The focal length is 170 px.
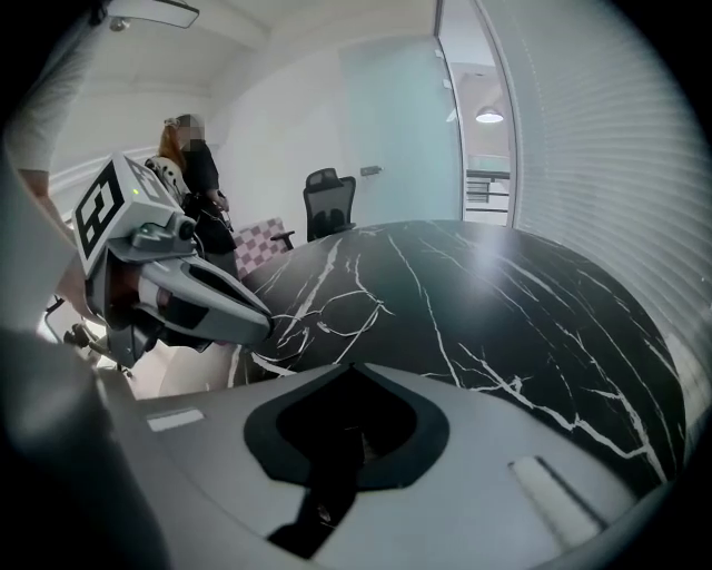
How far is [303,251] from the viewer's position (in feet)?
1.519

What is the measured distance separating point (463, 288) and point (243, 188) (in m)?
2.700

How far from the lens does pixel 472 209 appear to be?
1560mm

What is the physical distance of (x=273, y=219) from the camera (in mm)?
1304

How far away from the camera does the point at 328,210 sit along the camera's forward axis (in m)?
1.425

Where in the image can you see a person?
(195, 167)

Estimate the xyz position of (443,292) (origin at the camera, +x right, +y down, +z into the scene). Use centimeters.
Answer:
(11.1, 1.3, 19.9)

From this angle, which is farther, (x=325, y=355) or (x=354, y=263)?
(x=354, y=263)

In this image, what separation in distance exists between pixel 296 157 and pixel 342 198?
833mm

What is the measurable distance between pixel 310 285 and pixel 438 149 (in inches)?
65.84

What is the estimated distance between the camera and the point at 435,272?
0.243 m

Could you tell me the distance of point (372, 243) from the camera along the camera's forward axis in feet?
1.350

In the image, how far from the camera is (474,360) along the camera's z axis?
0.114 meters

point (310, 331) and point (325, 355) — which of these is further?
point (310, 331)

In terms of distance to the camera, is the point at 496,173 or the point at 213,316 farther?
the point at 496,173

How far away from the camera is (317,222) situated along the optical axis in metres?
1.492

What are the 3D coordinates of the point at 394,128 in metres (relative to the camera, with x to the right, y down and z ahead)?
(0.341, -1.355, 1.159)

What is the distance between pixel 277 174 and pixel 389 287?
7.044 feet

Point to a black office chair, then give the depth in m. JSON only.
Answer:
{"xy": [329, 199], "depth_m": 1.397}
